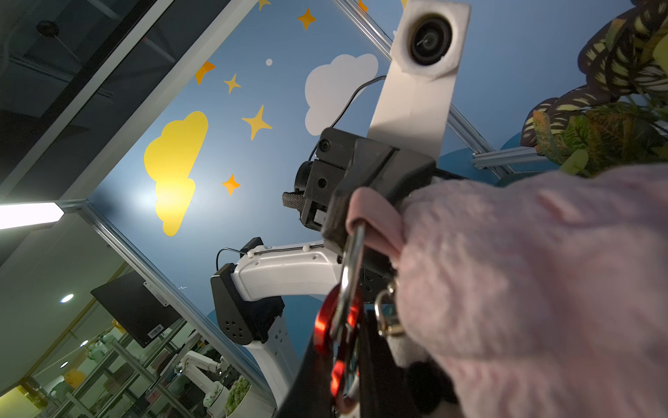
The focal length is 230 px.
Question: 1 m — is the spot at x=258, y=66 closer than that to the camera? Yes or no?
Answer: yes

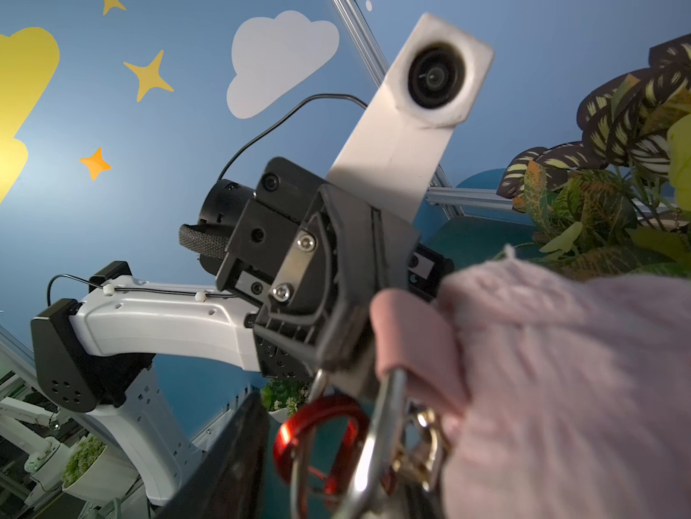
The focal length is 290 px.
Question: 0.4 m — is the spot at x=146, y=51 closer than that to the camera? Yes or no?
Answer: no

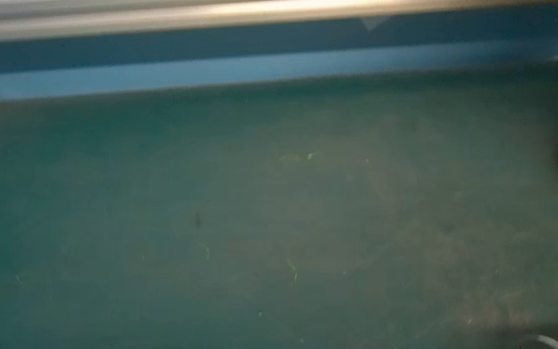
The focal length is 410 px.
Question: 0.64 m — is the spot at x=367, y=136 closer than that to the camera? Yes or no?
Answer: yes

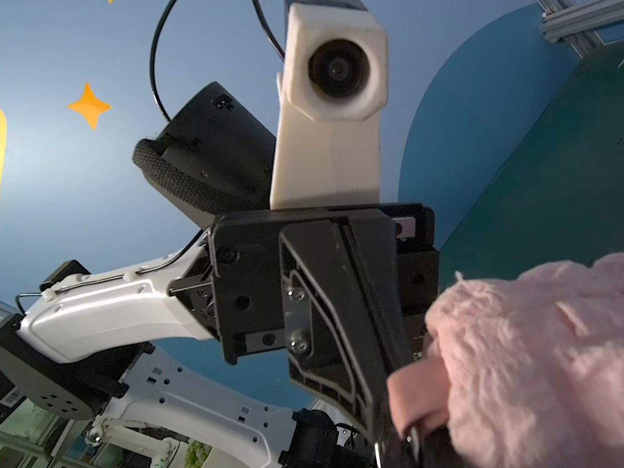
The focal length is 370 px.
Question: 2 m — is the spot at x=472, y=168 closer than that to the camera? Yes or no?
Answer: yes

